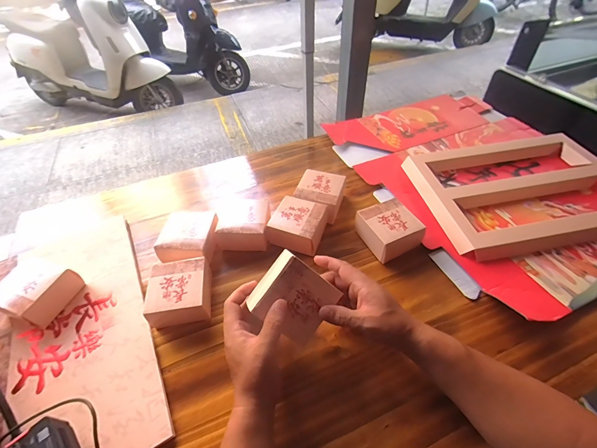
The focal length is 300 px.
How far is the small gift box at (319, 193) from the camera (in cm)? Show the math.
Opposite edges: (344, 176), (328, 223)
Real size: about 10.2 cm
Size in pixels = sqrt((344 - 328)^2 + (223 - 176)^2) = 50 px
Depth = focal length * real size / size in pixels = 300 * 10.2 / 50 = 61.2 cm
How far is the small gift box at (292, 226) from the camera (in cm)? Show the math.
Opposite edges: (271, 216), (323, 233)
Real size: about 10.2 cm
Size in pixels = sqrt((323 - 271)^2 + (233 - 216)^2) = 55 px
Depth = focal length * real size / size in pixels = 300 * 10.2 / 55 = 55.6 cm
